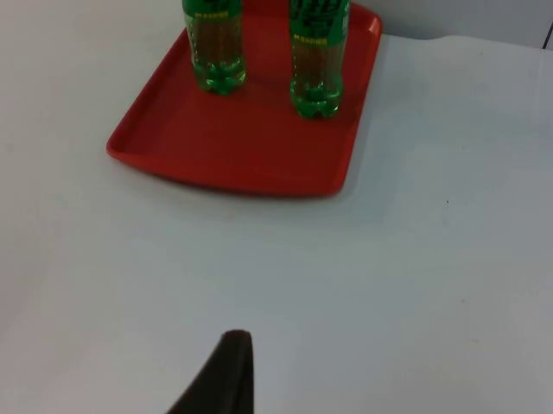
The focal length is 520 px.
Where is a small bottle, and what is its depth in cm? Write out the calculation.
Location: (213, 21)
Opposite edges: (191, 48), (241, 45)
Size in the image = sqrt((241 - 191)**2 + (48 - 45)**2) = 50 px
Real size ~ 5.7 cm
Distance = focal length * real size / size in the image = 520 * 5.7 / 50 = 59.3 cm
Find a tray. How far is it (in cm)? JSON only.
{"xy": [244, 141], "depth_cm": 57.8}
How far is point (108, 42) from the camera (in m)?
0.720
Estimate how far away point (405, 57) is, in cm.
68.0
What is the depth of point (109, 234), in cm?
50.1
